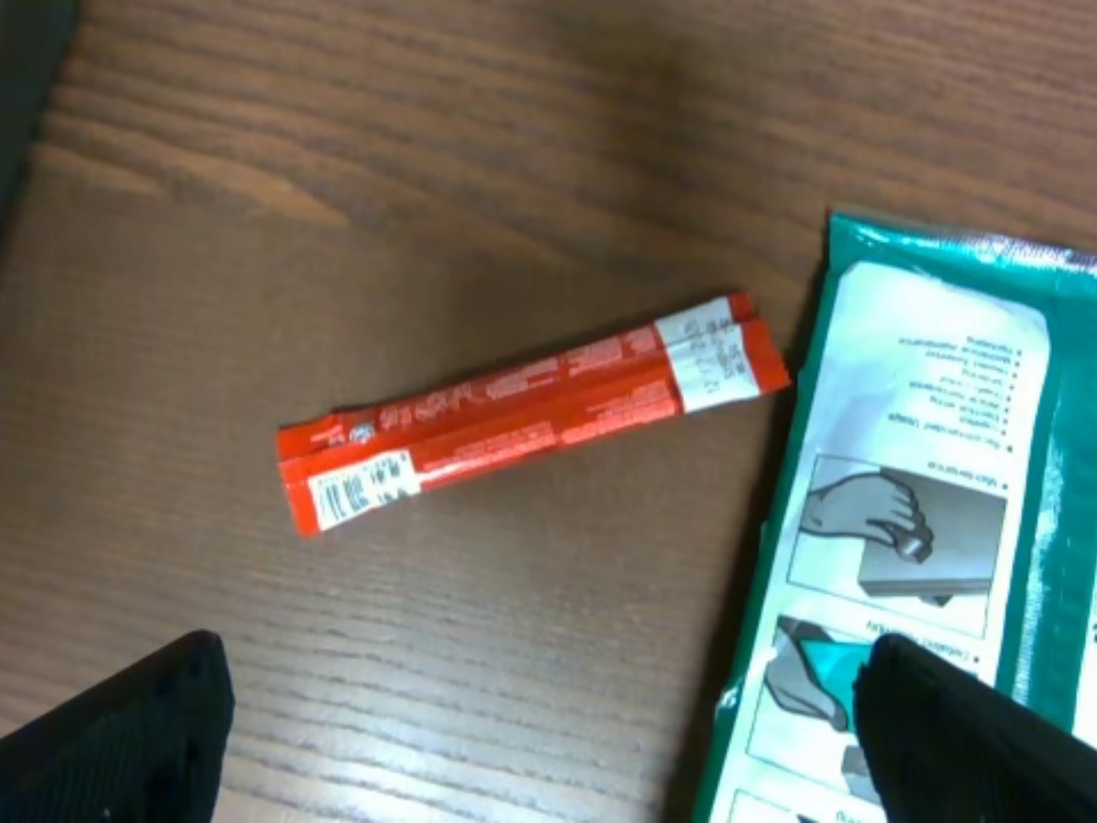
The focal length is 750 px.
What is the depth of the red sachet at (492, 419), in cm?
23.4
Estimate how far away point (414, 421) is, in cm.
23.1
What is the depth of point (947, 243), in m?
0.234
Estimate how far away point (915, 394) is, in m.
0.211
